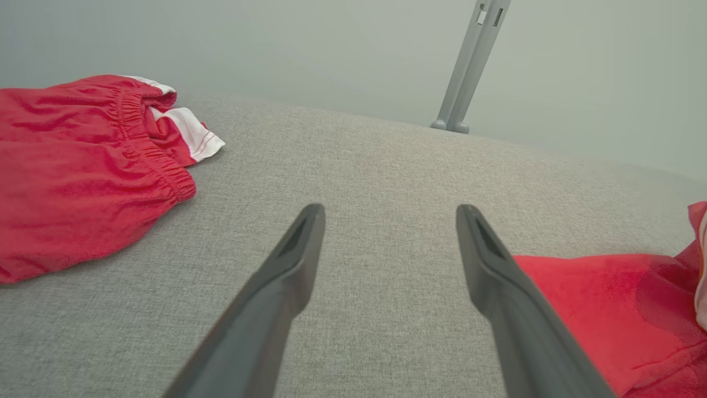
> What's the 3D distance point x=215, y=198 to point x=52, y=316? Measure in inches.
4.5 inches
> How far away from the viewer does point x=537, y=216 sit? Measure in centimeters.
30.7 centimeters
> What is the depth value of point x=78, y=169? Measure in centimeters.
21.4 centimeters
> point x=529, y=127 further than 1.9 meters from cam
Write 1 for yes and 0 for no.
0
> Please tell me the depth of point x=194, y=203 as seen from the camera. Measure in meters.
0.251 meters
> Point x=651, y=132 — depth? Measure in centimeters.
82.2 centimeters
